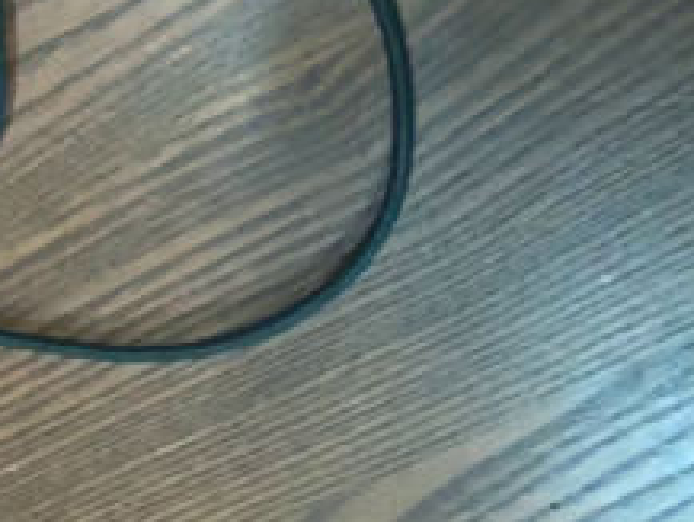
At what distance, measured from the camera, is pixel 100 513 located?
271 millimetres

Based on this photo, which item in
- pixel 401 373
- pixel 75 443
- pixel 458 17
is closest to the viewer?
pixel 458 17

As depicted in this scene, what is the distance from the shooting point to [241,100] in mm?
217

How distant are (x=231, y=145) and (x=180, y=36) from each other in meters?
0.03

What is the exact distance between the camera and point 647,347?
224mm

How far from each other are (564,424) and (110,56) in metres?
0.13

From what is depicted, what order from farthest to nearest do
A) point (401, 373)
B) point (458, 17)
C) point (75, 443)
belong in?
point (75, 443) > point (401, 373) > point (458, 17)

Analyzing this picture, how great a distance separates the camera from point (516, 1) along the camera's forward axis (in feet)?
0.65

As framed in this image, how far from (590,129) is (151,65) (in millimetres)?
90

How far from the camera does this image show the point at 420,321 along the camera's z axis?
23.0cm

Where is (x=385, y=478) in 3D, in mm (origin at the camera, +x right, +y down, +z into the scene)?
(9, 53, 250)

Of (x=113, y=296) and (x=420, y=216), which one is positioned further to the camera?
(x=113, y=296)

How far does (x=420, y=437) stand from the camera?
24.3cm

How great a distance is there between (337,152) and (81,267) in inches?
2.68

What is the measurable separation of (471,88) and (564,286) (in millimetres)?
47

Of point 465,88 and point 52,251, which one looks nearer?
point 465,88

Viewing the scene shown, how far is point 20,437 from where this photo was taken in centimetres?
26.4

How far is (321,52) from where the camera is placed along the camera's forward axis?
21.0 cm

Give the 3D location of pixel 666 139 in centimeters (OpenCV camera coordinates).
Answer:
(6.3, -2.4, 20.4)

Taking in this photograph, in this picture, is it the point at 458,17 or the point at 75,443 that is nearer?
the point at 458,17

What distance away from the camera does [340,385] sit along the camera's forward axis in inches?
9.50

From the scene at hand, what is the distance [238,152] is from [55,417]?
8.9cm

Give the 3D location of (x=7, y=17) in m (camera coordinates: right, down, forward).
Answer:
(-0.071, -0.051, 0.218)
